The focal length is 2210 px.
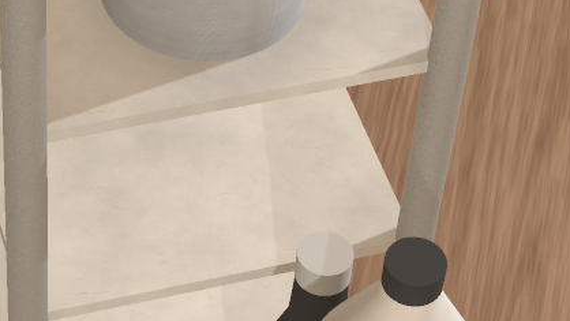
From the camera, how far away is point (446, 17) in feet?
3.691

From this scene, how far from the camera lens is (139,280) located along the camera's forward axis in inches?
48.56

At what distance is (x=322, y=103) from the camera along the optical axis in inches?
52.53

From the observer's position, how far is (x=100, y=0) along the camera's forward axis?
116.8 cm

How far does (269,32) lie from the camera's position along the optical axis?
1146mm

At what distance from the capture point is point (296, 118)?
1325 mm

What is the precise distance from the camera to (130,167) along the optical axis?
1288 mm

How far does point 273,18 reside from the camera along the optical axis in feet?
3.740

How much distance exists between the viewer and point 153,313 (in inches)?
55.30
